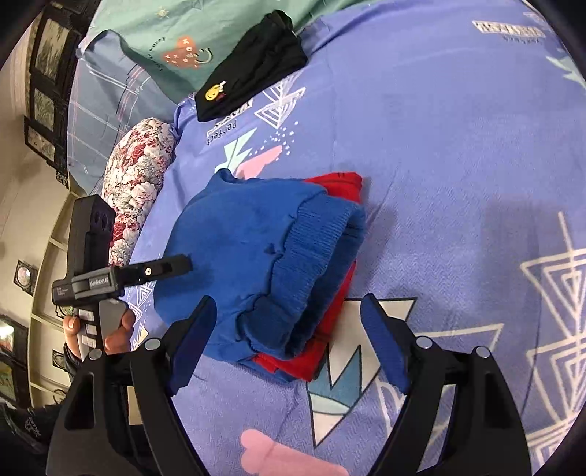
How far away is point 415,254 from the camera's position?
13.3 centimetres

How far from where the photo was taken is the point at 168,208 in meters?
0.504

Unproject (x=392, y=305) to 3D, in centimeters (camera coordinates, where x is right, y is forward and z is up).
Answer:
(6.5, 12.9, -4.2)

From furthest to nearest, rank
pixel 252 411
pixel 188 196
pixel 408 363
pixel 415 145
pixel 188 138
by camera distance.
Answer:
pixel 188 138 > pixel 188 196 > pixel 415 145 > pixel 252 411 > pixel 408 363

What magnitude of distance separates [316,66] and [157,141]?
0.586 meters

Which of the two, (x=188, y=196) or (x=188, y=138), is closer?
(x=188, y=196)

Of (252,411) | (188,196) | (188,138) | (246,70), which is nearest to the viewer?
(252,411)

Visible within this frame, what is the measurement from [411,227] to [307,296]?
87 mm

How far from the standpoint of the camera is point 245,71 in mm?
339

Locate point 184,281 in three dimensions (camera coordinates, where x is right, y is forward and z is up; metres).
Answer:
(-0.098, 0.192, -0.039)

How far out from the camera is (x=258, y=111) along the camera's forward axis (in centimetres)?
36.4

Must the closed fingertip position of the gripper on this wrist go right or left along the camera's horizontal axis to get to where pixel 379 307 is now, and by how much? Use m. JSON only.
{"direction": "right", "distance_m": 0.041}

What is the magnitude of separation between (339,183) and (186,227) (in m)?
0.153

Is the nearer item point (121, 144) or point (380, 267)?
point (380, 267)

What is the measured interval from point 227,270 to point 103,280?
0.358 ft

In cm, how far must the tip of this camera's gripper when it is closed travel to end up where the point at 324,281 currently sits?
2.5

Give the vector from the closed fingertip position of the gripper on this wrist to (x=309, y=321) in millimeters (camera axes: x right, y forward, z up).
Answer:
(11, 5, -15)

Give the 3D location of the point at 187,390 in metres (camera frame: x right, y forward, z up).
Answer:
(-0.111, 0.185, -0.164)

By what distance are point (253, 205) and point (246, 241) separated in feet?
0.091

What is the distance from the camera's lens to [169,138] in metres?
0.660

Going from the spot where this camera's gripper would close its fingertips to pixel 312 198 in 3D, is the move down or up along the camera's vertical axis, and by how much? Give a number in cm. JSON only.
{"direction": "up", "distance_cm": 6.3}

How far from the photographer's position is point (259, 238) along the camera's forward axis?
15.4 cm

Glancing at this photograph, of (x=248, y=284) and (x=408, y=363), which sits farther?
(x=248, y=284)

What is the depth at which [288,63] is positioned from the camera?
319 mm

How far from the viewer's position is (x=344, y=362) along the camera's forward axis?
125 mm

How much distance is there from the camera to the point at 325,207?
138 mm

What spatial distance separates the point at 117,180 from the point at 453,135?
2.932ft
